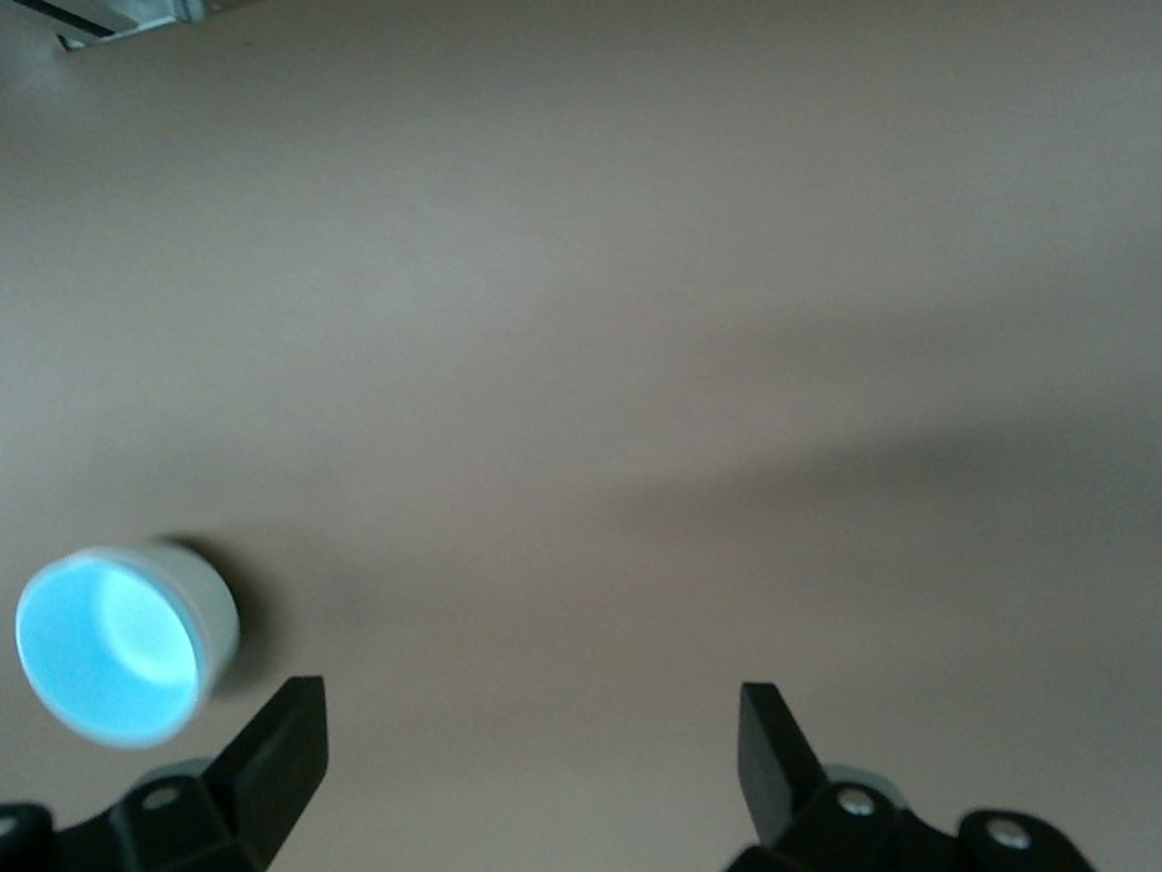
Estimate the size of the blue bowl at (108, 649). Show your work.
True span ≈ 12.3 cm
Edge pixels: (117, 547), (140, 747)
Span in the image = √((140 − 117)² + (747 − 547)²) = 201 px
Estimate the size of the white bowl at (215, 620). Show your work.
True span ≈ 12.3 cm
Edge pixels: (118, 547), (139, 747)
Span in the image = √((139 − 118)² + (747 − 547)²) = 201 px
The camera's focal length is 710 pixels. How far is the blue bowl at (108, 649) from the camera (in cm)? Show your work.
Depth = focal length × true span / span in the image = 710 × 12.3 / 201 = 43.4 cm
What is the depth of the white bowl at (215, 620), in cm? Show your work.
Depth = focal length × true span / span in the image = 710 × 12.3 / 201 = 43.4 cm
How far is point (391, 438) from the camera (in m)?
0.42
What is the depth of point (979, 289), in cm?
35.4
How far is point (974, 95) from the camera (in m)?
0.34
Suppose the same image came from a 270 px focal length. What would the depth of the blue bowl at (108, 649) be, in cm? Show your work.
Depth = focal length × true span / span in the image = 270 × 12.3 / 201 = 16.5 cm
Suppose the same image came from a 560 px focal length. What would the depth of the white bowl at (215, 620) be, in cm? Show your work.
Depth = focal length × true span / span in the image = 560 × 12.3 / 201 = 34.3 cm
